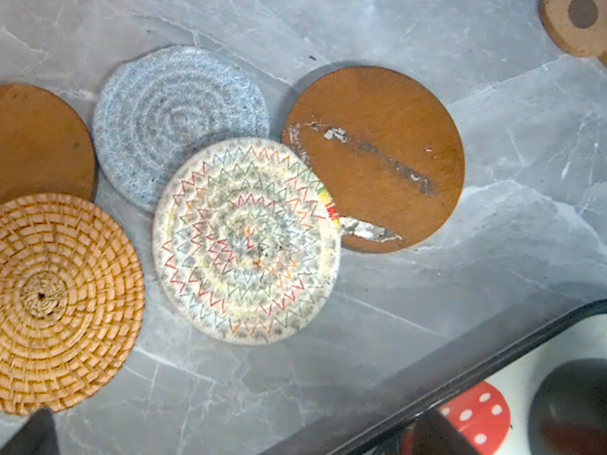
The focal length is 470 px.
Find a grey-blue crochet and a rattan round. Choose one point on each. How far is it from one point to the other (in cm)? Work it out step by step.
Grey-blue crochet: pixel (177, 114), depth ≈ 29.5 cm
Rattan round: pixel (40, 299), depth ≈ 25.5 cm
Offset across the image ≈ 12.0 cm
Depth offset = 29.5 − 25.5 = 4.0 cm
Distance = √(offset across the image² + depth offset²) = √(12.0² + 4.0²) = 12.6 cm
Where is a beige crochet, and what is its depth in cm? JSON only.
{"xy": [247, 239], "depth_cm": 27.2}
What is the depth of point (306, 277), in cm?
26.6
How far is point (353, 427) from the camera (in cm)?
24.8
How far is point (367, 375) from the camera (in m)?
0.256
